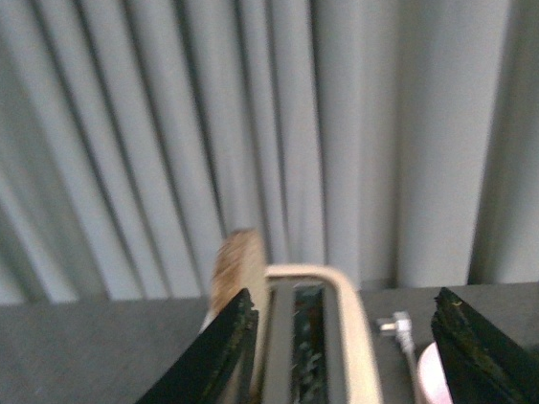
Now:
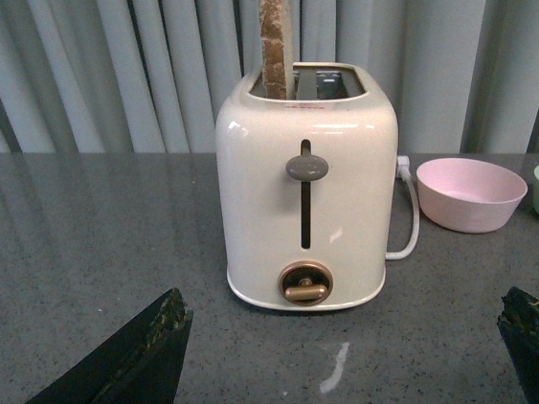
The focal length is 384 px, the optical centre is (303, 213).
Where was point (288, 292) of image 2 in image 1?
out of view
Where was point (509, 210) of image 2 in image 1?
hidden
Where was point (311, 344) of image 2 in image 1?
out of view
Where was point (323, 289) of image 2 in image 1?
out of view
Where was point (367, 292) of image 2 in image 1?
out of view
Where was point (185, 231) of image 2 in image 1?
out of view
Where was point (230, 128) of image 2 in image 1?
out of view
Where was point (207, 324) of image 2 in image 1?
out of view
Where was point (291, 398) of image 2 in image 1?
out of view
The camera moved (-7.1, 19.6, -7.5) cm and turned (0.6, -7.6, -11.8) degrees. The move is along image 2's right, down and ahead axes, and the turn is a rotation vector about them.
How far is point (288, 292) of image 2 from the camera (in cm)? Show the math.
Match in image 1: out of view, so can't triangulate
Depth by eye ≈ 27.1 cm
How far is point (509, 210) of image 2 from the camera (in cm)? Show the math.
Match in image 1: hidden, so can't triangulate
Depth by eye ≈ 39.6 cm
